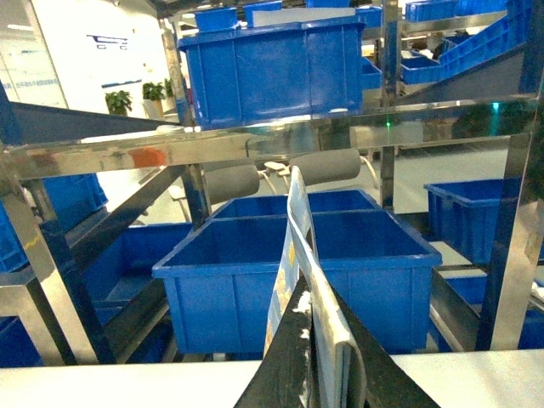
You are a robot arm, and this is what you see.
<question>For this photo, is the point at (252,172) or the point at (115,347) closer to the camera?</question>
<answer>the point at (115,347)</answer>
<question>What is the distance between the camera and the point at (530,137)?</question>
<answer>Around 0.363 m.</answer>
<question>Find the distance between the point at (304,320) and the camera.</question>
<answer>Around 0.077 m.</answer>
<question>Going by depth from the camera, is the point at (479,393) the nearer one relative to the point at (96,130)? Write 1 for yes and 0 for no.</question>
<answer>1</answer>
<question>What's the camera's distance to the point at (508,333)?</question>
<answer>About 0.479 m from the camera.</answer>
